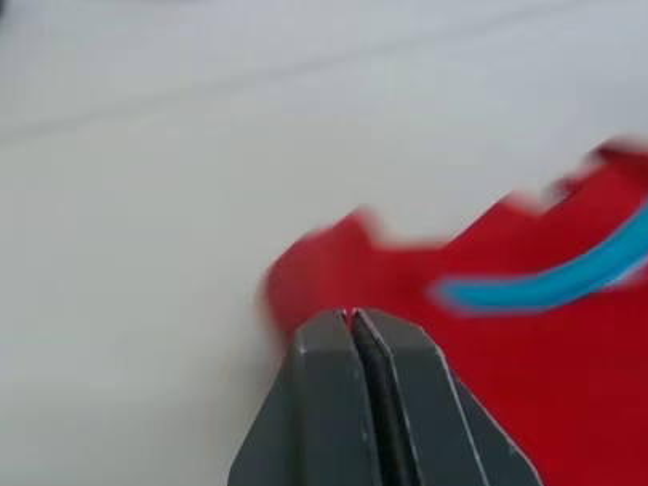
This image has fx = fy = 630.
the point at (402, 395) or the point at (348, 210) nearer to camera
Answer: the point at (402, 395)
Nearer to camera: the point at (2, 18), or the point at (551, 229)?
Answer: the point at (551, 229)
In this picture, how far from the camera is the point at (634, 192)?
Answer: 0.198 meters
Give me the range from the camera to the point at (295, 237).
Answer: 0.181 meters
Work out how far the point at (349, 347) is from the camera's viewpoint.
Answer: 0.075 meters
